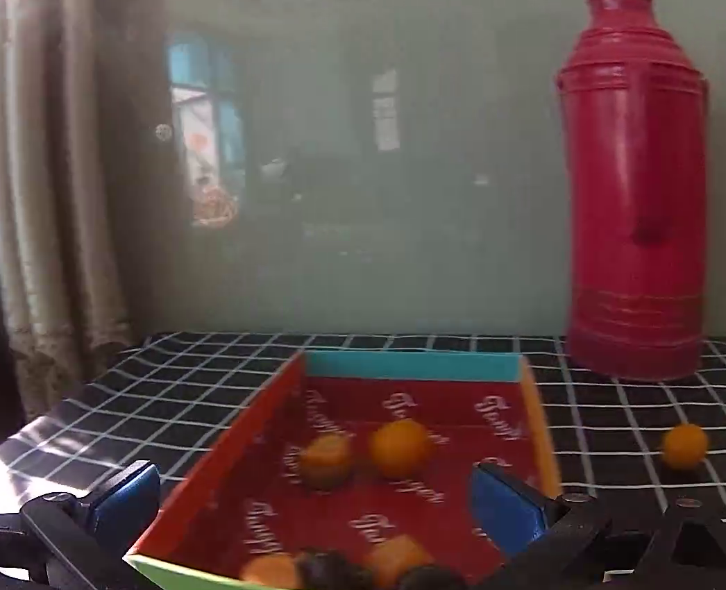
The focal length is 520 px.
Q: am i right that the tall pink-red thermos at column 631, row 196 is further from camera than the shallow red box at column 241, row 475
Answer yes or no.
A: yes
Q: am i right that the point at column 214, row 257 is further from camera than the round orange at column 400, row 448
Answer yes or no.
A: yes
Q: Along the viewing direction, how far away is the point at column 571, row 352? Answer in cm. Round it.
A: 49 centimetres
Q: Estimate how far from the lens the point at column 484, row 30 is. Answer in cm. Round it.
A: 52 centimetres
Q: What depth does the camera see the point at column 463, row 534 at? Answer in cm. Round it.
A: 25 centimetres
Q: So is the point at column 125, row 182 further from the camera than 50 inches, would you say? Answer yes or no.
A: no
